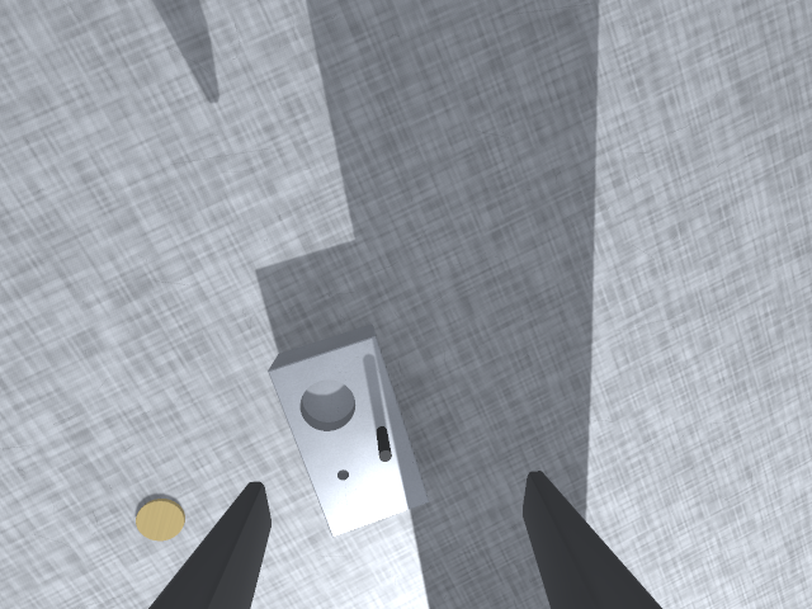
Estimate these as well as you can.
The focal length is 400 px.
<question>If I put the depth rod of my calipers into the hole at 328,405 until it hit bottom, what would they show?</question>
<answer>0.8 cm</answer>
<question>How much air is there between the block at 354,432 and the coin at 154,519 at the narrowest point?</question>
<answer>6.8 cm</answer>
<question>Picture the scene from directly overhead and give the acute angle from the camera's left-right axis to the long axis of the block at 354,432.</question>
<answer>73°</answer>
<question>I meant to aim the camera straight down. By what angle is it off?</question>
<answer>12°</answer>
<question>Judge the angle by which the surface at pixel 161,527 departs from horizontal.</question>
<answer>0°</answer>
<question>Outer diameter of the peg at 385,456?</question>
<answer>0.5 cm</answer>
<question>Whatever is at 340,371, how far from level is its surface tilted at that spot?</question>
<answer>0°</answer>
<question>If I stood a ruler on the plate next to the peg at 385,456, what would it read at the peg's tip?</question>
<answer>2.0 cm</answer>
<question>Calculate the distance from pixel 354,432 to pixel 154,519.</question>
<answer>11.0 cm</answer>
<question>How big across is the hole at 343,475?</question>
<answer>0.5 cm</answer>
